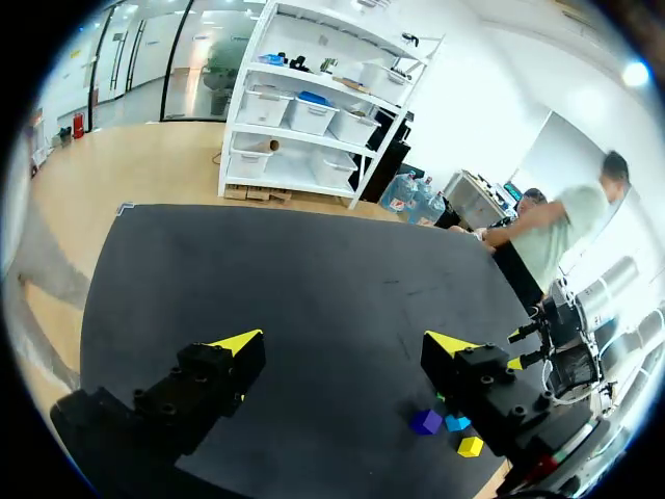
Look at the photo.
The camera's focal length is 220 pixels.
Along the camera's viewing axis, the surface at (398,186) is 2.01 m out.
Looking through the camera, the surface at (406,105) is about 1.26 m away.
A straight line from the surface at (246,188) to the surface at (302,258) would be 1.34 m long.
The surface at (246,188) and the surface at (191,111) differ in depth, and the closer of them is the surface at (246,188).
